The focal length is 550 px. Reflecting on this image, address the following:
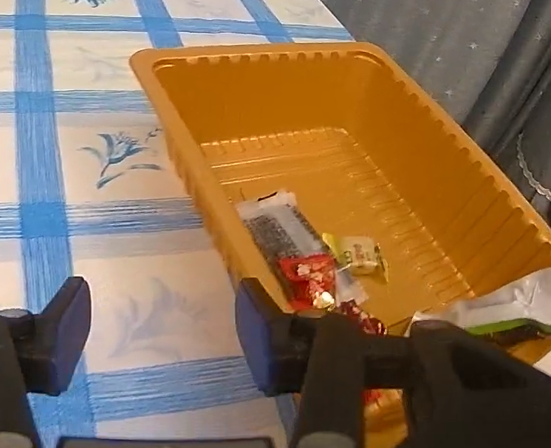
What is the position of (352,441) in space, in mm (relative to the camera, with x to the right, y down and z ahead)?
(11, 28, 68)

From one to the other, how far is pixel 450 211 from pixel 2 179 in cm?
29.5

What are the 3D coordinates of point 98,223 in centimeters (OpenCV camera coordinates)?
(-10.0, 0.1, 30.4)

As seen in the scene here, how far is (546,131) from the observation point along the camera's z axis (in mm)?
1218

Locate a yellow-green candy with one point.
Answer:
(362,253)

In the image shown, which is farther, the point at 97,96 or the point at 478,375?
the point at 97,96

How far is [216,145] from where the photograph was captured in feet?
1.24

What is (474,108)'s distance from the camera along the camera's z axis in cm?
137.3

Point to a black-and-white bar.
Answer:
(277, 231)

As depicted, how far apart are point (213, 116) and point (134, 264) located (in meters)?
0.12

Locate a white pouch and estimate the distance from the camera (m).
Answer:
[528,301], 0.270 m

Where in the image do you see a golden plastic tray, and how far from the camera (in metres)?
[329,54], 0.395 metres

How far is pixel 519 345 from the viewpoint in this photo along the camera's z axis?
0.850 feet

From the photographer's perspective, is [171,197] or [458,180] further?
[458,180]

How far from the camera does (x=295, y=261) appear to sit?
0.29m

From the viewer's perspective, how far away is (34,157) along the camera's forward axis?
32.0 cm

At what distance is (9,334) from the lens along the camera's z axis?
8.8cm

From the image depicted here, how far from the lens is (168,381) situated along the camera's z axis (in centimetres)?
25.6

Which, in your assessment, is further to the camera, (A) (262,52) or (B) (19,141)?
(A) (262,52)

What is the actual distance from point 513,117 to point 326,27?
1.04 metres

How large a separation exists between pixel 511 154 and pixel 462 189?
1115 mm
